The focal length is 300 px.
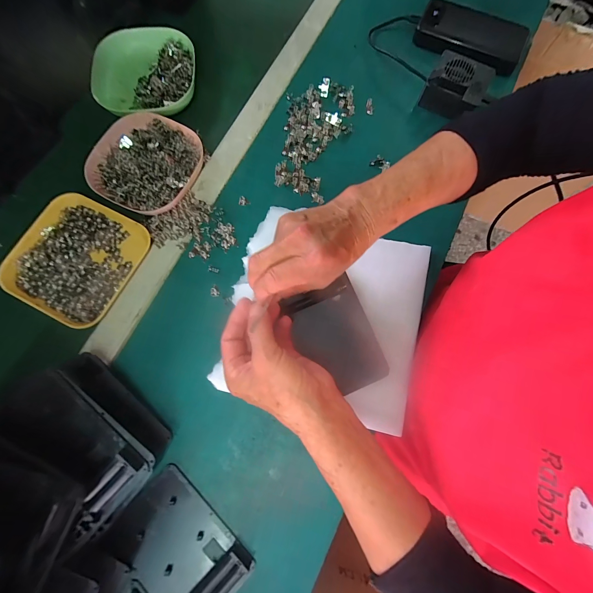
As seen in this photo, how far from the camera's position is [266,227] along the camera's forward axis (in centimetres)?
37.4

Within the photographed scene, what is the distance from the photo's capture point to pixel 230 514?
30.7cm

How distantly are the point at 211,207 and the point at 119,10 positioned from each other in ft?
1.088

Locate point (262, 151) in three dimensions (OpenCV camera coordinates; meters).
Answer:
(-0.047, -0.202, 0.412)

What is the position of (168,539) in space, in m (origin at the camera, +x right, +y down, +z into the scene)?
(-0.129, 0.245, 0.299)

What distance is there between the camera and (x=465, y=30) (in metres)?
0.440

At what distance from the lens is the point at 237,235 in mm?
379

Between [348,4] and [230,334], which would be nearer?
[230,334]

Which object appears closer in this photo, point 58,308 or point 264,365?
point 264,365

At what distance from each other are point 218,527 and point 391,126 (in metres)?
0.542

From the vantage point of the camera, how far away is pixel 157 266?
0.372m

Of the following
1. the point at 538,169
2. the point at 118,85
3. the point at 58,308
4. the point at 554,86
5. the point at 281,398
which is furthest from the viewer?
the point at 118,85

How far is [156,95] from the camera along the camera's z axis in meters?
0.422

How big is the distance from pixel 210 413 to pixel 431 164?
34.4cm

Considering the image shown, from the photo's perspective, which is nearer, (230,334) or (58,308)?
(230,334)

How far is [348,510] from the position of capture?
22.8 cm

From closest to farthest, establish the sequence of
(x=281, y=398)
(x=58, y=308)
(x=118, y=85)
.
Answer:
(x=281, y=398) < (x=58, y=308) < (x=118, y=85)

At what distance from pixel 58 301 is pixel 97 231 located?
99 mm

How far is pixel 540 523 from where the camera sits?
182 mm

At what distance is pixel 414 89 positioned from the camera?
0.424 meters

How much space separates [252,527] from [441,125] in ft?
1.803

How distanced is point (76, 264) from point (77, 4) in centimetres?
34.7

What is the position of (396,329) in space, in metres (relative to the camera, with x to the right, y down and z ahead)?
(0.120, 0.040, 0.354)
